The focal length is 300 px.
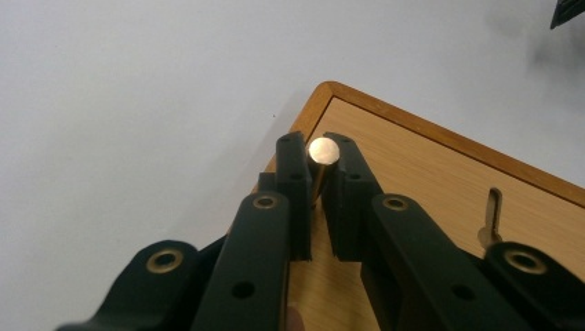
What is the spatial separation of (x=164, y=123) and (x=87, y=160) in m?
0.04

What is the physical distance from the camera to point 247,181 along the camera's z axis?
0.14 metres

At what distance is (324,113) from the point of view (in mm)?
128

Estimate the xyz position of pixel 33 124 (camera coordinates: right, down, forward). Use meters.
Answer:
(-0.119, -0.019, 0.137)

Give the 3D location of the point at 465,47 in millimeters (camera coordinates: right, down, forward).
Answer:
(115, -79, 198)

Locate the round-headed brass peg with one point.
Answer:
(322, 151)

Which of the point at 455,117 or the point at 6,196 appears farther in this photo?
the point at 455,117

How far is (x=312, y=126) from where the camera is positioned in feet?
0.39

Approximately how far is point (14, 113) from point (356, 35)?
0.19m

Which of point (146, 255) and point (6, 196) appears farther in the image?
point (6, 196)

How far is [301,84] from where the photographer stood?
6.51 inches

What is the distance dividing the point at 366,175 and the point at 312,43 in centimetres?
12.6

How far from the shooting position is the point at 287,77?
0.547 feet

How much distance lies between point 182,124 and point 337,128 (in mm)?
77

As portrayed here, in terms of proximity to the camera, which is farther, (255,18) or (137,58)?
(255,18)

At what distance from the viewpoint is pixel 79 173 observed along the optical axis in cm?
12.8

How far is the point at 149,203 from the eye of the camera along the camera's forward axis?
0.414 ft

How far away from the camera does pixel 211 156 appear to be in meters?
0.14
